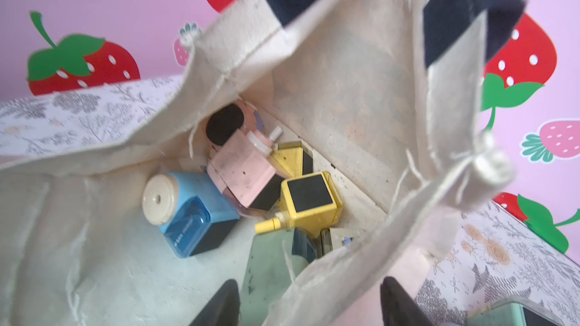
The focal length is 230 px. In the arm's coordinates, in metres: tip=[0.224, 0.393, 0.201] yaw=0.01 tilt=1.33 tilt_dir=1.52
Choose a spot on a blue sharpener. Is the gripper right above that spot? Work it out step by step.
Blue sharpener: at (189, 212)
Spot straight below the gripper: below the picture
Gap right in the picture ≈ -0.097 m
Gap up in the picture ≈ 0.103 m
Picture right, in the arm's axes = (cos(yaw), sin(yaw)) = (cos(0.01), sin(0.01)) = (1.000, 0.010)
Picture up, in the arm's axes = (-sin(yaw), cos(yaw)) = (-0.010, 1.000)
Move = gap right × picture right + gap up × picture up = -0.097 × (1.000, 0.010) + 0.103 × (-0.010, 1.000) = (-0.098, 0.102) m
New position = tip + move = (0.224, 0.393) + (-0.098, 0.102) = (0.126, 0.495) m
Length of the move = √((-0.098)² + 0.102²) = 0.141 m
Lined up (within 0.02 m)? 0.141 ≥ 0.02, so no
